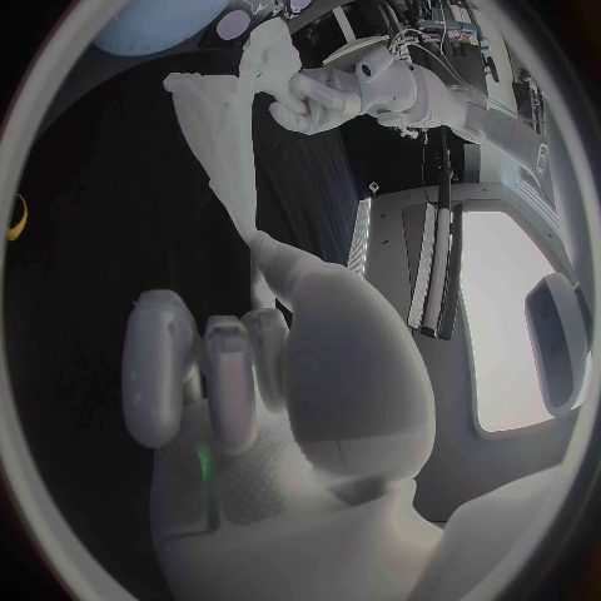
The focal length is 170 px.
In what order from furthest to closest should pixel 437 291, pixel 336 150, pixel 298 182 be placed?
1. pixel 336 150
2. pixel 298 182
3. pixel 437 291

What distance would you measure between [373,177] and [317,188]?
5.119 feet

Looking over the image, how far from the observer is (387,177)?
2159 millimetres

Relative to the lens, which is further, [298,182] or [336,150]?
[336,150]

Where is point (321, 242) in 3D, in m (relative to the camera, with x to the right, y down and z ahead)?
(0.227, -0.419, 1.466)

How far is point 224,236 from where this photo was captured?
67.1 centimetres

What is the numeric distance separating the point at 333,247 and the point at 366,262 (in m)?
0.52

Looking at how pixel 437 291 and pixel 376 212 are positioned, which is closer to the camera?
pixel 437 291

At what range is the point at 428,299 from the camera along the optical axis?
1.298ft

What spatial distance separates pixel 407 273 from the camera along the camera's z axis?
1521mm

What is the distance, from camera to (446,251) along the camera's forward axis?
0.39 m

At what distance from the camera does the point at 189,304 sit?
550mm

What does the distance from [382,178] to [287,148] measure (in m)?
1.98

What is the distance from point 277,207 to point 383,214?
1880 mm

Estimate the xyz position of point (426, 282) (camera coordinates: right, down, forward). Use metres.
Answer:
(0.382, -0.043, 0.407)

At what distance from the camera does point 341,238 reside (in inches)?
73.13

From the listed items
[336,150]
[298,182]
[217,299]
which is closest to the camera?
[217,299]

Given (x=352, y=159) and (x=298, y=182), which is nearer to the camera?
(x=298, y=182)

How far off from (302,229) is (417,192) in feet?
7.00

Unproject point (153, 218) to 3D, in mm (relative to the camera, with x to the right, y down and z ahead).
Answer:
(-483, -223, 422)

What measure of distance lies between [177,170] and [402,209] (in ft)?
8.36

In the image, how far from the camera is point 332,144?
1679 mm

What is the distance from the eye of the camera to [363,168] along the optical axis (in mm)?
2224
